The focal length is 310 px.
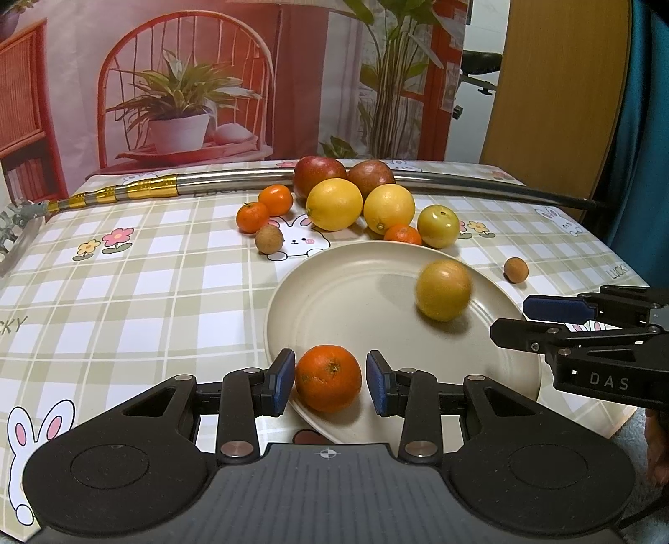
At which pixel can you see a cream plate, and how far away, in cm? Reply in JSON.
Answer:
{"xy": [356, 301], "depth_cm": 24.7}

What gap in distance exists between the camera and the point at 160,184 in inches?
14.53

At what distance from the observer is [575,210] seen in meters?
0.552

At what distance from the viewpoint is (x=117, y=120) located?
50.8cm

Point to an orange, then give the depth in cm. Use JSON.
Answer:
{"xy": [328, 378], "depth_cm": 14.7}

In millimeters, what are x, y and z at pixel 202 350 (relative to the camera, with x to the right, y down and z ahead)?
(-89, 48, 205)

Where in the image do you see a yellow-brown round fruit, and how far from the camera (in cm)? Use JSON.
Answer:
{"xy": [443, 290], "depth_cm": 22.1}

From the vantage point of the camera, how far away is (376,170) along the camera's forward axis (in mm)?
348

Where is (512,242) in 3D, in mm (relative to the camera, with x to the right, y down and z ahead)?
(241, -52, 359)

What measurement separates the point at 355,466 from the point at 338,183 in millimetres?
296

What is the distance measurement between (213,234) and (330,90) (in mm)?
529

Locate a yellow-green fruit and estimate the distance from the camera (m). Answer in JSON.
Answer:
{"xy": [438, 226], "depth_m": 0.306}

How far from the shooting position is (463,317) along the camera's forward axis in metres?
0.242

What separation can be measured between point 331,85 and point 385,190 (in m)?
0.482

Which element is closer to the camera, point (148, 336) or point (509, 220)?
point (148, 336)

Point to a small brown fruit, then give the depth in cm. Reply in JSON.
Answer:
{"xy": [515, 270], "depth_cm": 28.4}

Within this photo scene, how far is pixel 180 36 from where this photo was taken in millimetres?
443

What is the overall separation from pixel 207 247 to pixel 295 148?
0.509m

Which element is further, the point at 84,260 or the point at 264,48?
the point at 264,48

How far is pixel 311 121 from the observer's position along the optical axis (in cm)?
68.0

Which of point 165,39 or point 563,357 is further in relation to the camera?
point 165,39

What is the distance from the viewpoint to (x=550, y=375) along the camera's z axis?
0.659ft
